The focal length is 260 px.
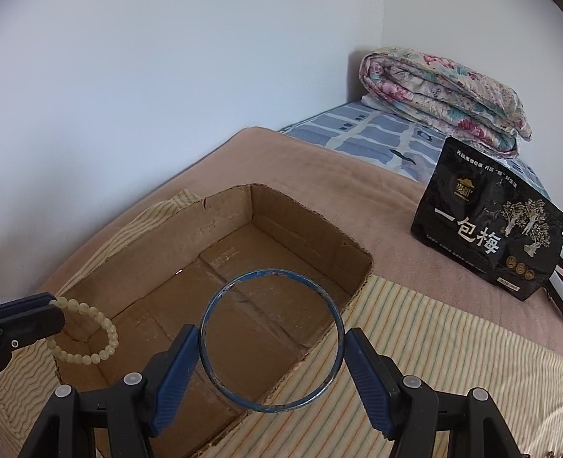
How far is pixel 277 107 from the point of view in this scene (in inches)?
24.53

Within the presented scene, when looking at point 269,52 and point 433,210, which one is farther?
point 269,52

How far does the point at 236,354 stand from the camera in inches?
7.83

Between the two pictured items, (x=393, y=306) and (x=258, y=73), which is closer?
(x=393, y=306)

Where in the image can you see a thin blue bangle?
(272,407)

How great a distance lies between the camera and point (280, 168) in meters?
0.447

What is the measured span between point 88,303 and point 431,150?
2.718 ft

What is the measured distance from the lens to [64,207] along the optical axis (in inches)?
10.51

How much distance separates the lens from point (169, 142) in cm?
39.8

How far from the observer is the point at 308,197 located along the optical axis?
0.386 metres

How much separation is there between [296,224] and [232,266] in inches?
3.20

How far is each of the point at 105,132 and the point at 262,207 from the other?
256mm

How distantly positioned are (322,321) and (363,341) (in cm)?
13.5

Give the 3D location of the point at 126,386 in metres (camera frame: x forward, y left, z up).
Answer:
(0.060, 0.051, -0.050)

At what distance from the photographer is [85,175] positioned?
28.3cm

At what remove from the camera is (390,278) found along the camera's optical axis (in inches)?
10.90

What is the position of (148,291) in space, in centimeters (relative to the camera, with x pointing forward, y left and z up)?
(23.7, 13.9, -6.2)

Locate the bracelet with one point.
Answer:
(101,338)

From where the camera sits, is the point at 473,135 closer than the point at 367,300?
No
